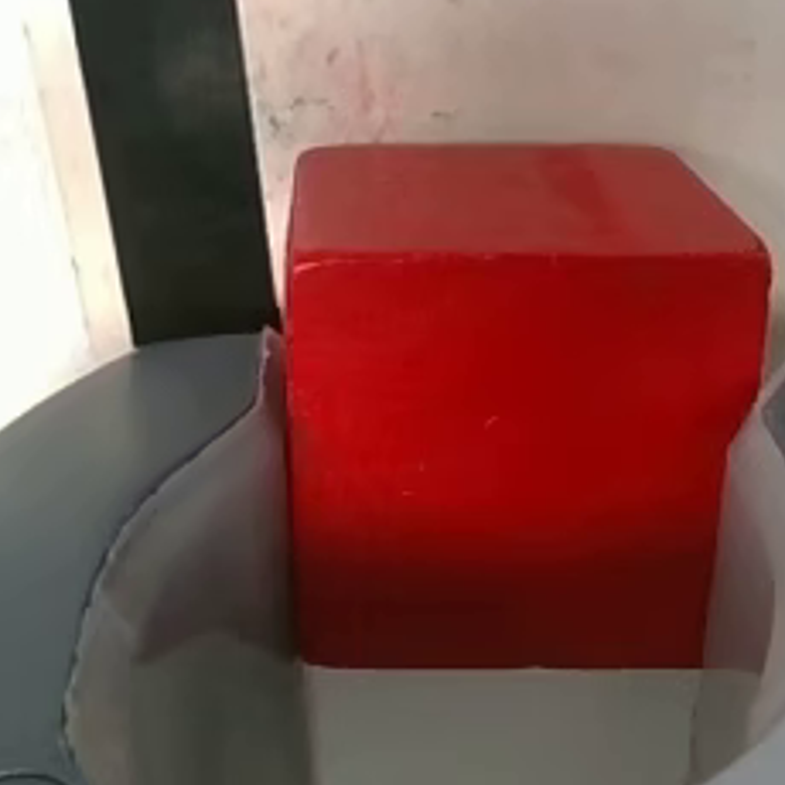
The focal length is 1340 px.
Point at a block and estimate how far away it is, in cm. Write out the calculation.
Position in the image: (523, 325)
Edges: (288, 407), (749, 407)
Span in pixels = 749 - 288 = 461 px
True span: about 3.9 cm
Distance from the camera = focal length * true span / span in pixels = 1340 * 3.9 / 461 = 11.3 cm
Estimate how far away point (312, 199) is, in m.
0.127
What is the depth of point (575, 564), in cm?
11.8
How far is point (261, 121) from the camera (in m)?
0.150
